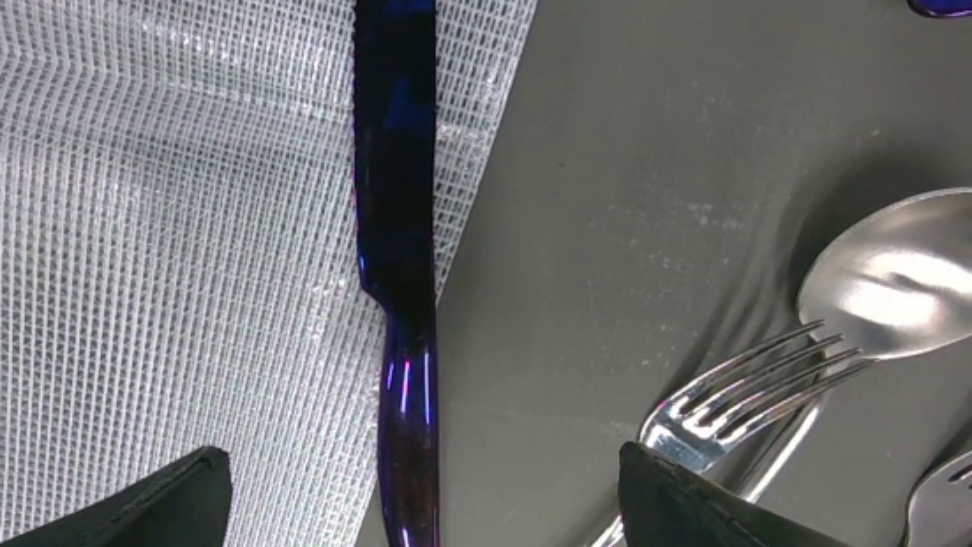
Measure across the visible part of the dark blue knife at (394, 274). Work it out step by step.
Real size ≈ 1.8 cm
Edge pixels: (360, 274), (432, 274)
Apparent size = 432 - 360 = 72 px
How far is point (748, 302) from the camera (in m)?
0.179
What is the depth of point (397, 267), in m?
0.171
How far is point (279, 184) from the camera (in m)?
0.167
